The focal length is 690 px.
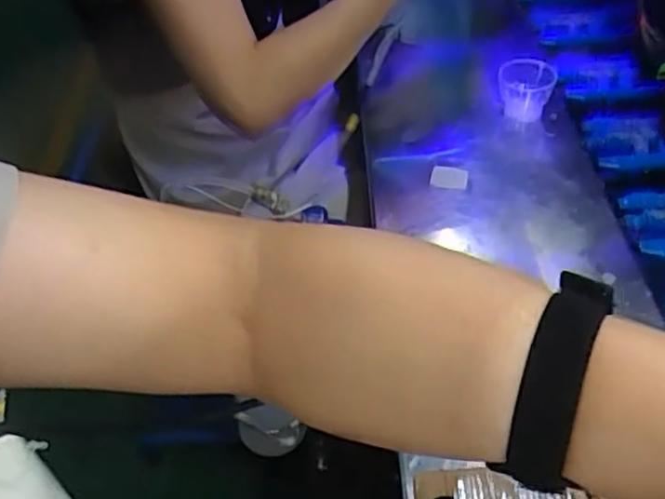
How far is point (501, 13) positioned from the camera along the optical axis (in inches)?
42.93

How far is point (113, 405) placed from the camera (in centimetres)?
64.8

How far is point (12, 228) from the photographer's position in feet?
0.800

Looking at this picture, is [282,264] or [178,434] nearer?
[282,264]

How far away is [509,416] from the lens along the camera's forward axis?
0.249 metres

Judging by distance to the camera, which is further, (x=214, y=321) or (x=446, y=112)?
(x=446, y=112)

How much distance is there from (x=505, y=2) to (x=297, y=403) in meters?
0.962

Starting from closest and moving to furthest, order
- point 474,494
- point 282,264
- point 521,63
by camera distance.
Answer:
1. point 282,264
2. point 474,494
3. point 521,63

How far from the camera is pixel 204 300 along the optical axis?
0.275 metres

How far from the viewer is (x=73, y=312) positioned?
25.1 cm

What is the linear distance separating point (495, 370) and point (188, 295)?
0.120 meters

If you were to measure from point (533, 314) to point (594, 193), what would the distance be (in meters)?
0.521

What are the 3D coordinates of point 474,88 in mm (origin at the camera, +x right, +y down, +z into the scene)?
(193, -217, 922)

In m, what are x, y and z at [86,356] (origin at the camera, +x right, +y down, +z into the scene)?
(-0.093, 0.041, 0.267)

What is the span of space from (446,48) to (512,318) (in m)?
0.725

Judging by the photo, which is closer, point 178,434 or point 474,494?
point 474,494

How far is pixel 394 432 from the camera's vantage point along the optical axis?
0.273 meters

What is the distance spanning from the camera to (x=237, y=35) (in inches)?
26.02

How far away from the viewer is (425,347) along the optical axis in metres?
0.255

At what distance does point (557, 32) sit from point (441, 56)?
0.210 metres

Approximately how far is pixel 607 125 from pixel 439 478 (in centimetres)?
53.6

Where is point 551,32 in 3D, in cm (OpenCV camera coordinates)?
(31.8, -31.7, 98.8)

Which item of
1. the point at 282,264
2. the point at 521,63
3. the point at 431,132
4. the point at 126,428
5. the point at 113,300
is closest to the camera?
the point at 113,300
